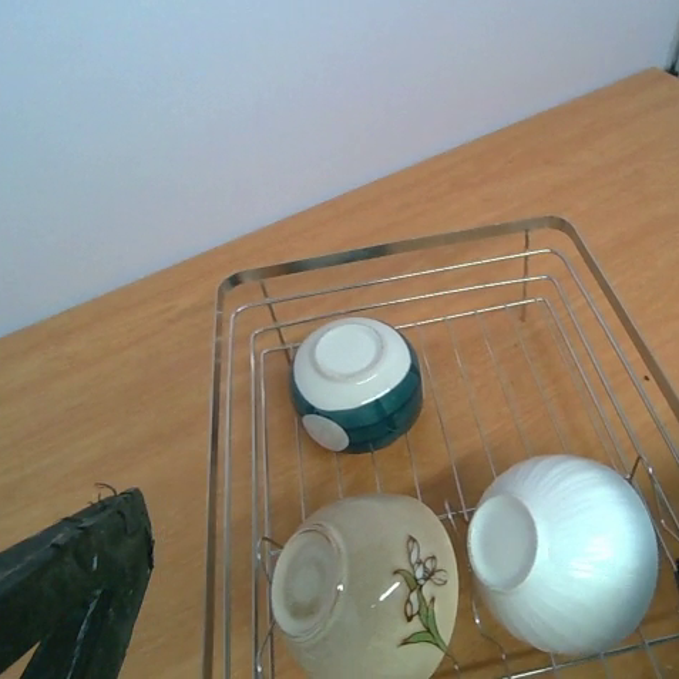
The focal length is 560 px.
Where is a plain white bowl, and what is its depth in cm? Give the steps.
Position in the image: (561, 533)
Edges: (562, 456), (562, 652)
Size in pixels = 652 - 456 = 196 px
True size ≈ 10.5 cm
Distance from the camera = focal length * true size / size in pixels = 560 * 10.5 / 196 = 30.0 cm
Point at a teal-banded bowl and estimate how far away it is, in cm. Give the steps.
Position in the image: (356, 372)
Edges: (356, 318), (356, 451)
Size in pixels = 451 - 318 = 133 px
True size ≈ 10.6 cm
Distance from the camera = focal length * true size / size in pixels = 560 * 10.6 / 133 = 44.6 cm
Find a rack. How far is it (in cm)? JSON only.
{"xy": [540, 365], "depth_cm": 52.0}
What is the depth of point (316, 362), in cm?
43.5
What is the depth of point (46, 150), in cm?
49.8
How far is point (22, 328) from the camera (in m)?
0.60
